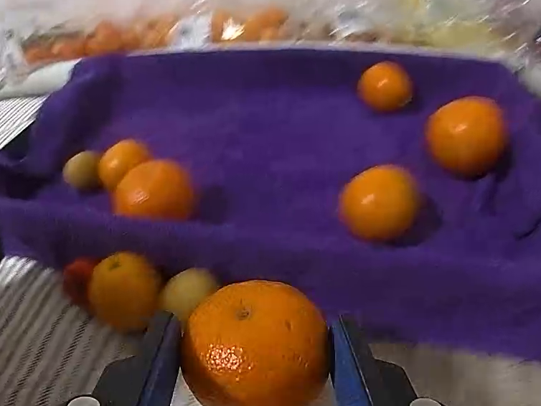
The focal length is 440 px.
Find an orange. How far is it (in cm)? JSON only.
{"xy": [255, 359], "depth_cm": 9.4}
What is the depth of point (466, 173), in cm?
21.8
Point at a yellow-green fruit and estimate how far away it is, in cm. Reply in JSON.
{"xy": [188, 288], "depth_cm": 17.0}
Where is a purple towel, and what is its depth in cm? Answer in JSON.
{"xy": [495, 269], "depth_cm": 13.5}
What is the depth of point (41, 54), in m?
0.432
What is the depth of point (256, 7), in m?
0.414
